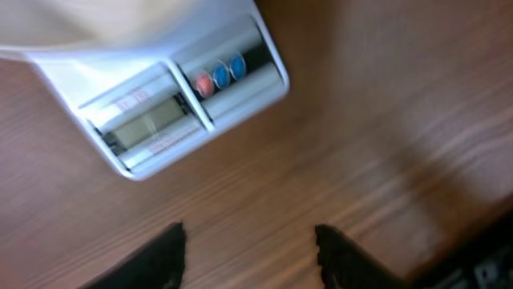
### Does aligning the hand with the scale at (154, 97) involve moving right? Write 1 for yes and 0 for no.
0

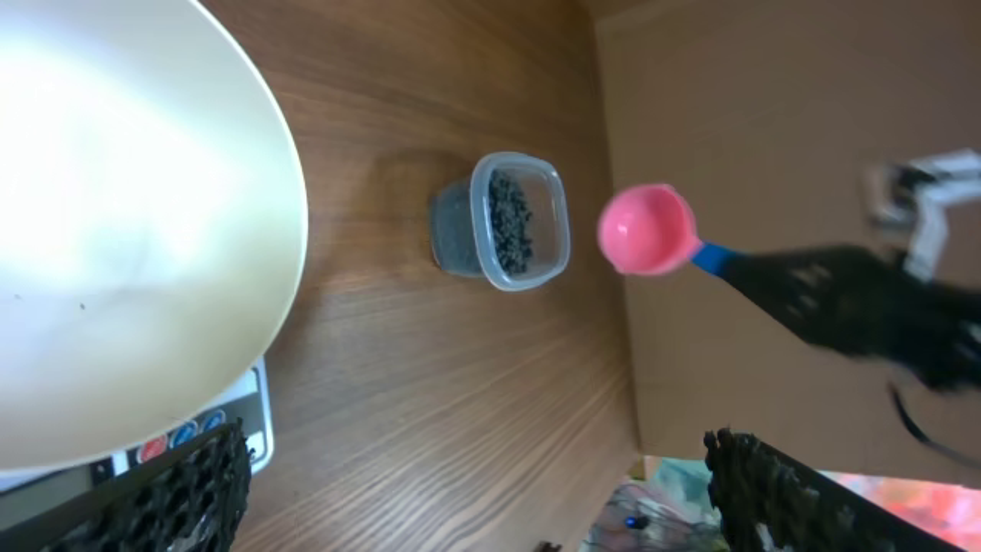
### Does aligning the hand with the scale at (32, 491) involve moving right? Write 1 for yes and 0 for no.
0

